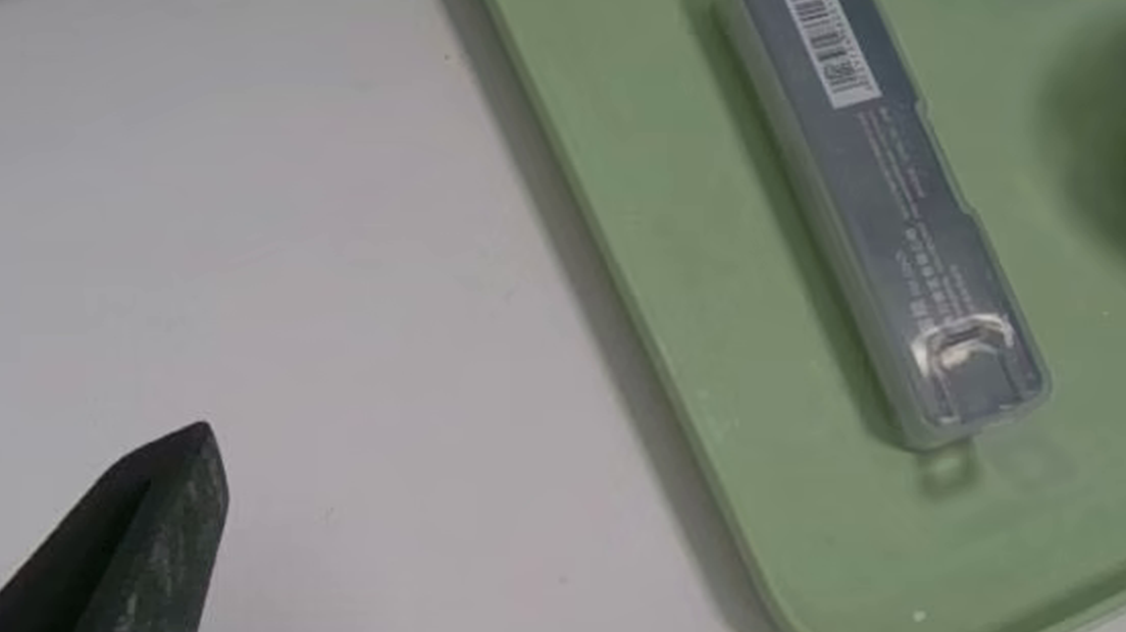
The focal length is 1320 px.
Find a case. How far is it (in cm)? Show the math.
Location: (886, 190)
Endpoints: (806, 222), (943, 162)
Size in pixels = √((943 - 806)² + (222 - 162)²) = 150 px
Real size ≈ 3.6 cm
Depth = focal length × real size / size in pixels = 1320 × 3.6 / 150 = 31.7 cm
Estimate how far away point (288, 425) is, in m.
0.283
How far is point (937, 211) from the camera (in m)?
0.304
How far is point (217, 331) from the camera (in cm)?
28.5
